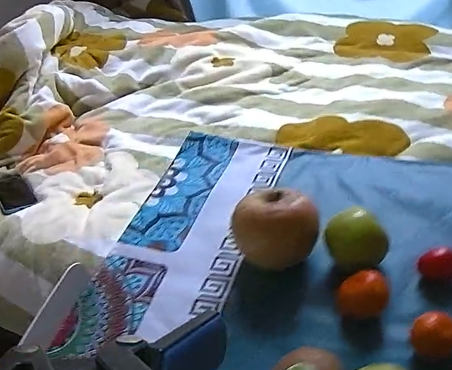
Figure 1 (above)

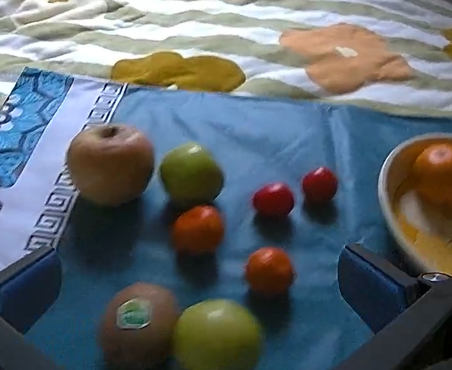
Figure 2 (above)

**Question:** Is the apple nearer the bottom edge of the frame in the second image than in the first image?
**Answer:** no

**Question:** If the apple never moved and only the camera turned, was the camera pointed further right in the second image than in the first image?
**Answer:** yes

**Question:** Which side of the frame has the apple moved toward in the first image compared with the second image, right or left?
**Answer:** right

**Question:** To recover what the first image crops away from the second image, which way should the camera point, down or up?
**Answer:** down

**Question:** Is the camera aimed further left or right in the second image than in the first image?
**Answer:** right

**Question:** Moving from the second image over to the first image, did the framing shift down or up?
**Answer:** up

